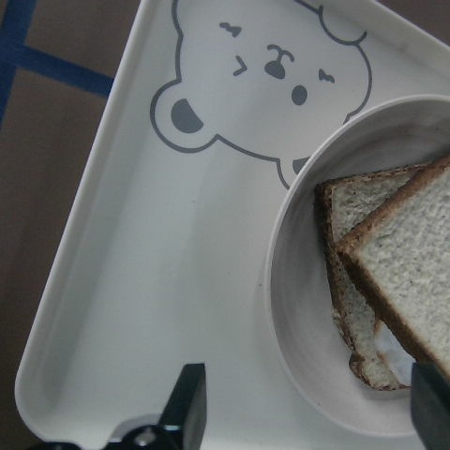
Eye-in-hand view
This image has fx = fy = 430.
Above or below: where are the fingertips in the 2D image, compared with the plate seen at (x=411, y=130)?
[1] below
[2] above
[1] below

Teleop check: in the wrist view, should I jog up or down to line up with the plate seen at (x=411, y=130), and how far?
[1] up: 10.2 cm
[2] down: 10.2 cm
[1] up: 10.2 cm

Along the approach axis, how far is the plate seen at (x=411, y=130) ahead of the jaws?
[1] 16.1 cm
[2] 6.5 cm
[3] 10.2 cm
[3] 10.2 cm

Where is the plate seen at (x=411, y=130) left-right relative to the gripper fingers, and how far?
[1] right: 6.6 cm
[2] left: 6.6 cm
[1] right: 6.6 cm

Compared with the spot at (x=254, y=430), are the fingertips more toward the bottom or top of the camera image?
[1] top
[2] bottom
[1] top

